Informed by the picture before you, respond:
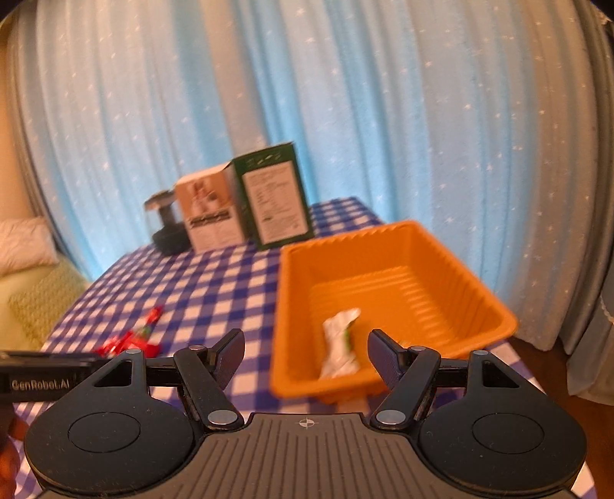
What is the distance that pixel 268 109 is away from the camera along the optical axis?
765 mm

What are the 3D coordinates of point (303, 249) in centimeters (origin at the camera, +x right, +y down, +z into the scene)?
(-0.4, -2.4, 42.6)

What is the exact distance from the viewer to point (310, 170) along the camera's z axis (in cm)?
83.3

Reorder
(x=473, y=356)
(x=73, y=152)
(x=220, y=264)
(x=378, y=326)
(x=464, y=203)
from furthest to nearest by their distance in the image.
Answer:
(x=73, y=152)
(x=464, y=203)
(x=220, y=264)
(x=378, y=326)
(x=473, y=356)

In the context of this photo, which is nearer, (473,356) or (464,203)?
(473,356)

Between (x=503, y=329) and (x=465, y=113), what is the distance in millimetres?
712

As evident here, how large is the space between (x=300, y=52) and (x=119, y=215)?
3.145 ft

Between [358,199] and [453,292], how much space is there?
21.37 inches

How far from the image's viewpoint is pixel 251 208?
55.2 centimetres

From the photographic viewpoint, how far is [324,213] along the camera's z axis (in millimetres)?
723

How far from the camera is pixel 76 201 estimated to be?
1.05m

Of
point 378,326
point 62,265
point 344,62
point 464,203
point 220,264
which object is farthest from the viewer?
point 62,265

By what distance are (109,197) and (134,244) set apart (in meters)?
0.24

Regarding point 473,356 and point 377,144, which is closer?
point 473,356

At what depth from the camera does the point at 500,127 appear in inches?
25.41

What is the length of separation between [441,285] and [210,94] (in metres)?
0.90

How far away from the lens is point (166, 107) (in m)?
0.77

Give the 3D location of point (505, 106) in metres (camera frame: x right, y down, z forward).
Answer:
(0.600, -0.479, 0.608)

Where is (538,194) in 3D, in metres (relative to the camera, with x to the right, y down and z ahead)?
(0.811, -0.248, 0.737)

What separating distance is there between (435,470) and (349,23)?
3.089 feet

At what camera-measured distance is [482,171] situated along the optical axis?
706 mm

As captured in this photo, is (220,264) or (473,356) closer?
(473,356)

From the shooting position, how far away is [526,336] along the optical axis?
972mm
